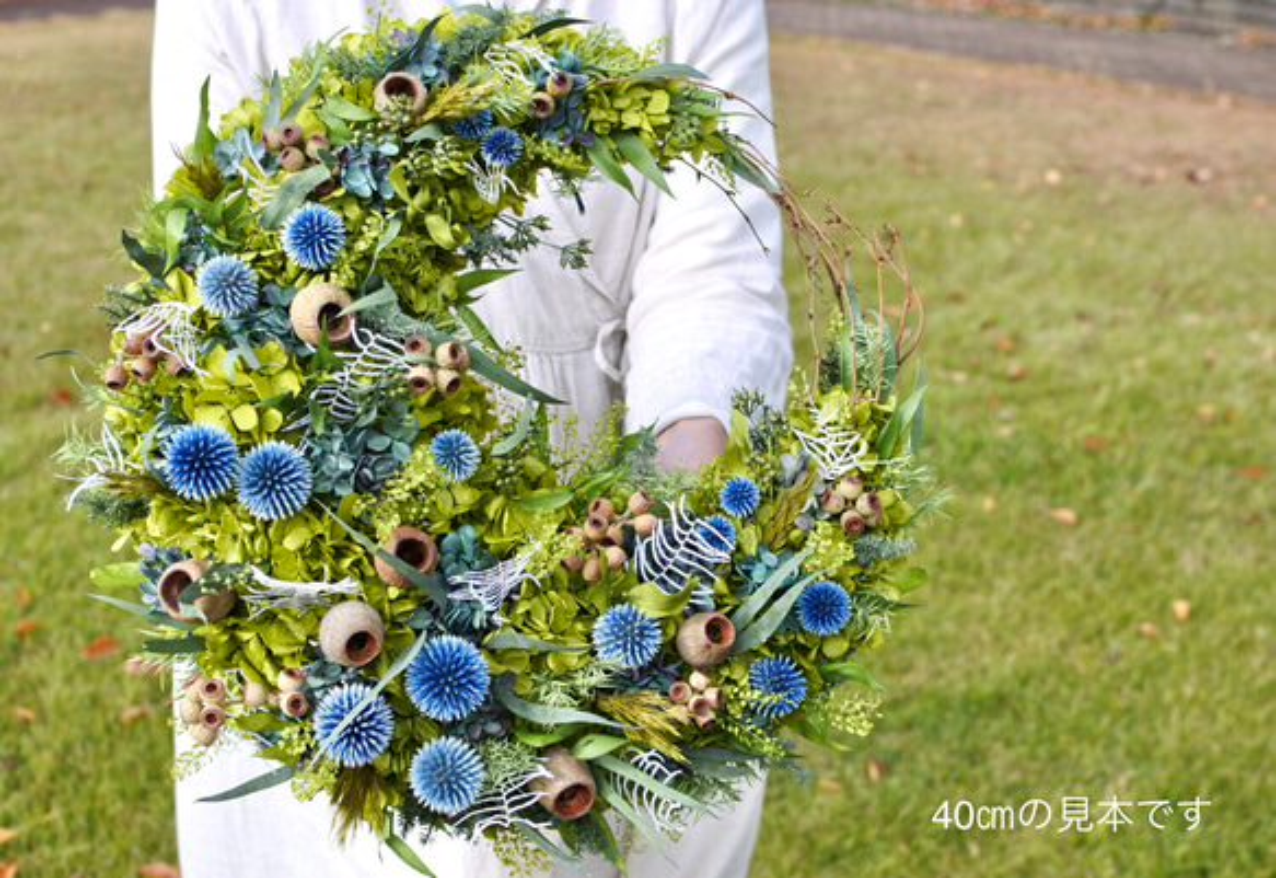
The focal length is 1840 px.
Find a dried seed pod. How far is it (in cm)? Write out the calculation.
Location: (565, 784)
Opposite edges: (552, 747), (576, 817)
Size in the image = sqrt((576 - 552)^2 + (817 - 747)^2) = 74 px
Physical size ≈ 3.5 cm
Distance from the camera = focal length * physical size / size in the image = 1840 * 3.5 / 74 = 87.0 cm
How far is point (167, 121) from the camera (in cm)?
105.5
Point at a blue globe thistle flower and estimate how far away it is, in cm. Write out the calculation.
Location: (447, 679)
Opposite edges: (432, 719), (462, 640)
Size in the image = sqrt((462 - 432)^2 + (719 - 640)^2) = 85 px
Physical size ≈ 3.9 cm
Distance from the camera = focal length * physical size / size in the image = 1840 * 3.9 / 85 = 84.4 cm
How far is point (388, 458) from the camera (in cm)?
86.9
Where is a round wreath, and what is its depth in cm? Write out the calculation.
Location: (451, 504)
Opposite edges: (195, 143), (760, 767)
Size in the image = sqrt((760 - 195)^2 + (767 - 143)^2) = 842 px
Physical size ≈ 40.1 cm
Distance from the camera = focal length * physical size / size in the image = 1840 * 40.1 / 842 = 87.6 cm
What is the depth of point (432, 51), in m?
0.889
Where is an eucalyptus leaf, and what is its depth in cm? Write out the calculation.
Location: (543, 710)
Opposite edges: (493, 692), (627, 728)
Size in the image = sqrt((627 - 493)^2 + (728 - 692)^2) = 139 px
Physical size ≈ 6.5 cm
Distance from the camera = focal length * physical size / size in the image = 1840 * 6.5 / 139 = 86.0 cm
